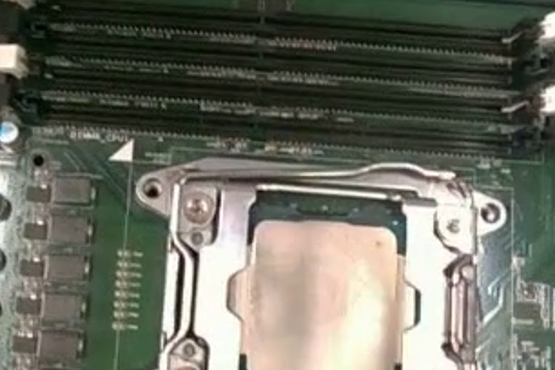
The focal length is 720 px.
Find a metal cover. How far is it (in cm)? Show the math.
Location: (321, 185)
Edges: (163, 308), (475, 320)
Size in pixels = √((475 − 163)² + (320 − 308)²) = 312 px
Physical size ≈ 8.3 cm
Distance = focal length × physical size ÷ size in pixels = 720 × 8.3 ÷ 312 = 19.2 cm
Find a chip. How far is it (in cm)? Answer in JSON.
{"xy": [325, 298], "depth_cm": 18.8}
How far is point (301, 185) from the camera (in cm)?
19.5
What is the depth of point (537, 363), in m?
0.194
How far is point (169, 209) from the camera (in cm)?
19.6
